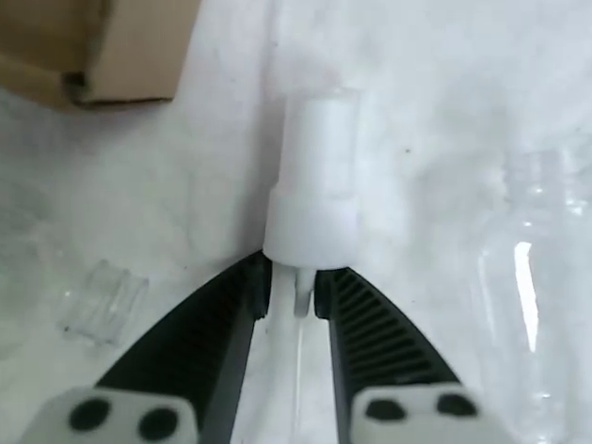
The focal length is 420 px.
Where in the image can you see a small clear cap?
(103, 300)

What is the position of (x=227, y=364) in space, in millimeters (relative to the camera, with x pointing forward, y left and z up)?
(95, 15, -32)

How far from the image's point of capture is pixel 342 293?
11.4 centimetres

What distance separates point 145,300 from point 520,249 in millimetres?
127

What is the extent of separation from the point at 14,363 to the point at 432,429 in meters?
0.15

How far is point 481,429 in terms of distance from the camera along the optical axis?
0.07 m

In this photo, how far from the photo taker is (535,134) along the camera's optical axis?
0.13m

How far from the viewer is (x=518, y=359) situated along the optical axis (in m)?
0.15

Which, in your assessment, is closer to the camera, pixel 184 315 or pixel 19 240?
pixel 184 315

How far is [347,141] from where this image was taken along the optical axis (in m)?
0.12

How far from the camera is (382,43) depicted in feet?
0.43

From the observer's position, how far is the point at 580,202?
132mm

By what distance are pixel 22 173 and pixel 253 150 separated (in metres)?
0.07

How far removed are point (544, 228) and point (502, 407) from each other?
0.07 meters

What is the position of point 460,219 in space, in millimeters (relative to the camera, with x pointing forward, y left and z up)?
(138, -54, 1)

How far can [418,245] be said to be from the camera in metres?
0.14
